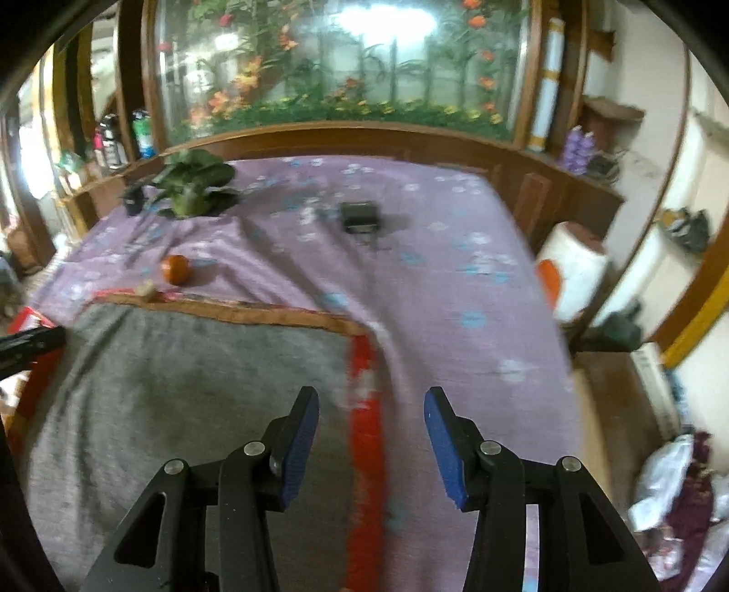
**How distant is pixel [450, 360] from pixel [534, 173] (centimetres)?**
Approximately 123.3cm

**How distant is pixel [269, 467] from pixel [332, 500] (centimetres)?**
Approximately 9.3cm

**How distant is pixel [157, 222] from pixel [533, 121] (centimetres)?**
Approximately 140.2cm

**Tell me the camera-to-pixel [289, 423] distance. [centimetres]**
Approximately 9.0cm

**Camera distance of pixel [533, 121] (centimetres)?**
Approximately 83.8cm

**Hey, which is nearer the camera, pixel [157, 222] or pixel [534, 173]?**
Pixel [157, 222]

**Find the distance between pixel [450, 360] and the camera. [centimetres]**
Approximately 21.1cm

